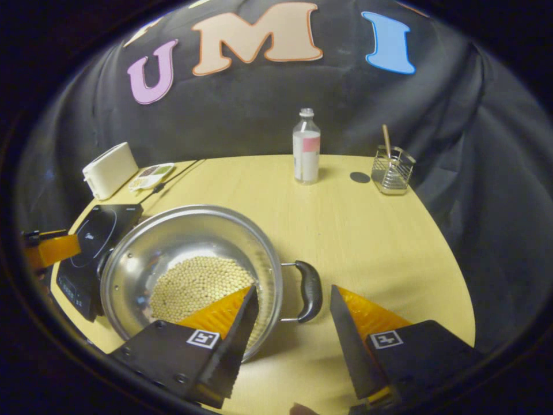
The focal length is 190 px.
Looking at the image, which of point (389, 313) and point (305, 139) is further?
point (305, 139)

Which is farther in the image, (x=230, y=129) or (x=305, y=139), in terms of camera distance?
(x=230, y=129)

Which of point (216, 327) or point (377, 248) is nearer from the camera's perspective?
point (216, 327)

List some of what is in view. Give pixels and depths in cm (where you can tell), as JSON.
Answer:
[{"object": "pot", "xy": [181, 236], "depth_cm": 28.8}, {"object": "bottle", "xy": [306, 147], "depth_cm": 37.5}, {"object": "cooktop", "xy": [95, 242]}, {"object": "stick", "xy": [387, 139], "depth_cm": 37.9}]

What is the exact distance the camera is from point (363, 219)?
335 mm

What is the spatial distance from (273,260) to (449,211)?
78.8cm

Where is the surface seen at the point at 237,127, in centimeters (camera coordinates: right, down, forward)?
(-12.9, -28.5, 52.2)

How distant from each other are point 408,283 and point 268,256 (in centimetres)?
22.7

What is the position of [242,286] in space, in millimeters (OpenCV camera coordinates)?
(-53, 131, 249)

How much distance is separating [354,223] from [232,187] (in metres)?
0.307

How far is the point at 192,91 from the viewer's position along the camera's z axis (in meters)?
0.425

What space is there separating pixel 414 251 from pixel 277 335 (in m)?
0.280

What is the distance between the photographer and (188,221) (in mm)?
276

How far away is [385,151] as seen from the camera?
1.257 ft

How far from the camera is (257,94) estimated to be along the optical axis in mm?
432

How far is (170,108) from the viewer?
1.535 ft

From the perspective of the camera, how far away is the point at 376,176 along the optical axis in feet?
1.340

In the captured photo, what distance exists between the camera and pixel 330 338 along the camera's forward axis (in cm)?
17.5
